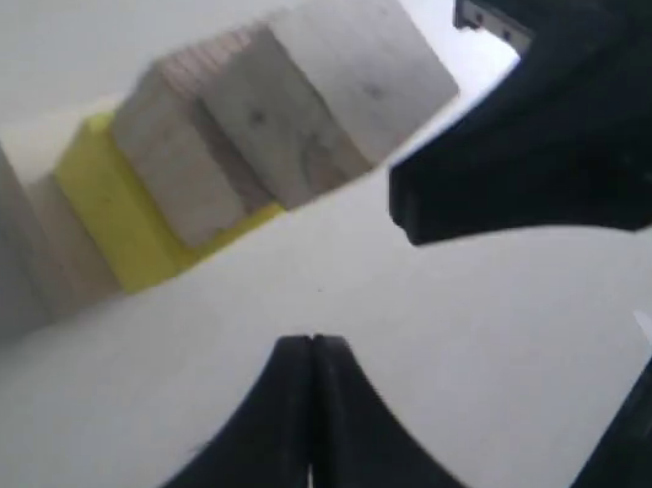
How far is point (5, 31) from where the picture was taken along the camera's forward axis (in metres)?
0.314

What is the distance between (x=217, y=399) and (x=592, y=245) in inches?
14.39

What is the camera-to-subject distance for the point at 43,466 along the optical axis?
0.935 feet

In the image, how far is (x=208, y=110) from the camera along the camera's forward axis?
151 millimetres

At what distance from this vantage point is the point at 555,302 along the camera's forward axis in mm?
498

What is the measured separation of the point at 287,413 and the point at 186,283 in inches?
10.27

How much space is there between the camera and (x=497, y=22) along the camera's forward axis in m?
0.219

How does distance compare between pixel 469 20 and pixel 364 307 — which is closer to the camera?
pixel 469 20

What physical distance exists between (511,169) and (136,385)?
0.241m

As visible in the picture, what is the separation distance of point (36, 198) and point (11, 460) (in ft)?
0.427

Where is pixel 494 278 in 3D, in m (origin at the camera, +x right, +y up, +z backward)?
(0.128, -0.026, -0.467)

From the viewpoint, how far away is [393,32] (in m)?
0.137

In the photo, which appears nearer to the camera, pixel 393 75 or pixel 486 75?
pixel 393 75

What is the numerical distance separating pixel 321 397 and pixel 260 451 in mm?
19

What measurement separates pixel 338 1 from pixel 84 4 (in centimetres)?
26.5

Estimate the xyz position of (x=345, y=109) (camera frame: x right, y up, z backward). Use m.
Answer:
(0.004, 0.028, -0.125)

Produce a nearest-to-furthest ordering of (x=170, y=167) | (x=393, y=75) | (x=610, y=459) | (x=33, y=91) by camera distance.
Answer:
(x=393, y=75) → (x=170, y=167) → (x=33, y=91) → (x=610, y=459)

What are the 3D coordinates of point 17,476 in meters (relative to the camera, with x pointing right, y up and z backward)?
(-0.140, -0.106, -0.279)

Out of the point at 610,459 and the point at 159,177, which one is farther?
the point at 610,459

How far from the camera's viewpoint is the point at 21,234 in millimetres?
266

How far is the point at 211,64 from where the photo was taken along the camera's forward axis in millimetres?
156

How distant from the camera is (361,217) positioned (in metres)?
0.412

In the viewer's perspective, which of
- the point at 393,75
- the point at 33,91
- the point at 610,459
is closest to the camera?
the point at 393,75
